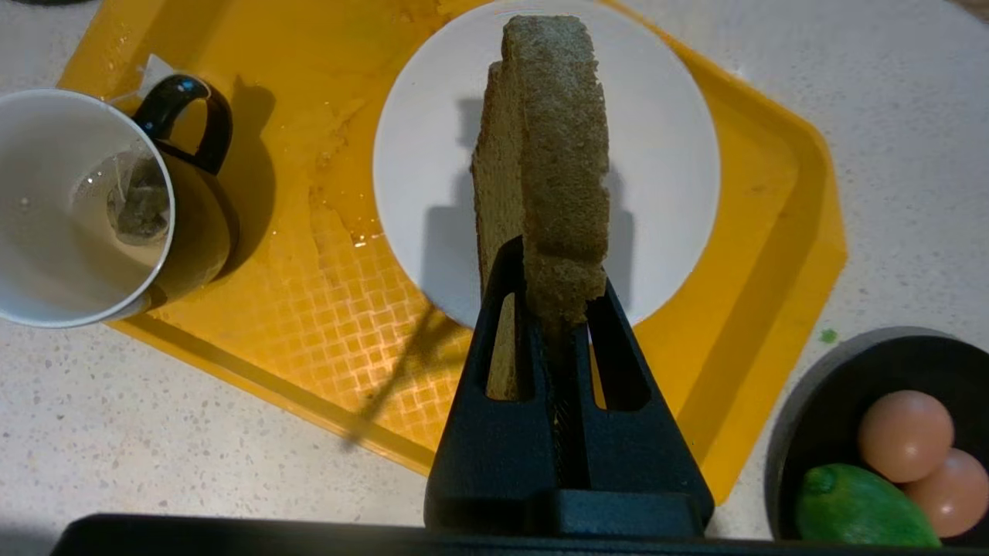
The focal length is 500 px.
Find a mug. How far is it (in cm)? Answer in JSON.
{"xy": [78, 208], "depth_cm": 24.1}
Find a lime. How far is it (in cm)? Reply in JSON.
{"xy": [858, 513], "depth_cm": 27.5}
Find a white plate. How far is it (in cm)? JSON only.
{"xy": [664, 155], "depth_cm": 29.3}
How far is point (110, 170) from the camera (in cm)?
23.5
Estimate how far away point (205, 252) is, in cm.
23.2
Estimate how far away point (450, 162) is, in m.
0.28
